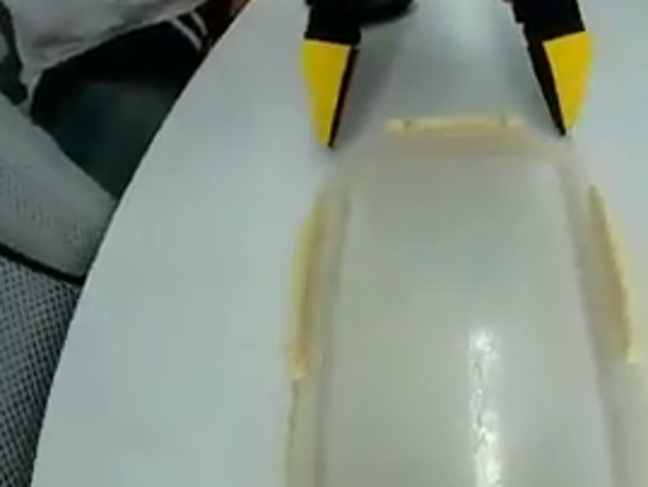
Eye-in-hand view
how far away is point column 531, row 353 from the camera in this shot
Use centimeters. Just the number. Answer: 15.3
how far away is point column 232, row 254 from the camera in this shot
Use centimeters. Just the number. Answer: 21.0
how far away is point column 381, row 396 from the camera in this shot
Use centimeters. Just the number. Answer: 15.6
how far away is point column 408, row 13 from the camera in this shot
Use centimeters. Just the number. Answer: 32.7
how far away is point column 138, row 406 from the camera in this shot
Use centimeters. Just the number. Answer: 17.6
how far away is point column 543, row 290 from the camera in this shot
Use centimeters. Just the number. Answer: 16.7
